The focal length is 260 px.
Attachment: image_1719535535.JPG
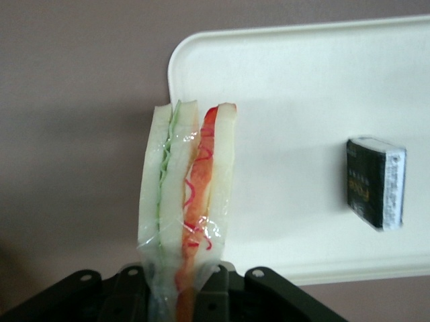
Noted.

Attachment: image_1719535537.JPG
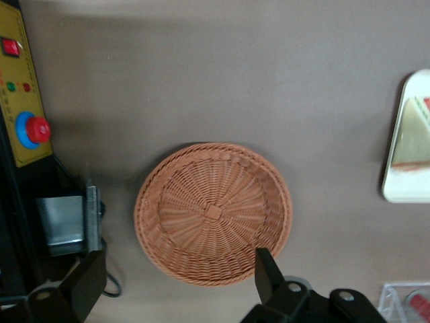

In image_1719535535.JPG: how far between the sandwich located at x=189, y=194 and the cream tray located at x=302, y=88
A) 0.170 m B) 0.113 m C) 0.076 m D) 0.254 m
A)
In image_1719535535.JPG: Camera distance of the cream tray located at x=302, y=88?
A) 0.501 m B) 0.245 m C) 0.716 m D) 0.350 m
B)
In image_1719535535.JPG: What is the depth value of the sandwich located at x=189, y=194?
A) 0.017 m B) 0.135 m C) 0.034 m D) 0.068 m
B)
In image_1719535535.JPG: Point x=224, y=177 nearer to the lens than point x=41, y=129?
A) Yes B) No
A)
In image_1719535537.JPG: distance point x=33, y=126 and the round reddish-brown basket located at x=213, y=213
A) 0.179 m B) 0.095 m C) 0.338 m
C)
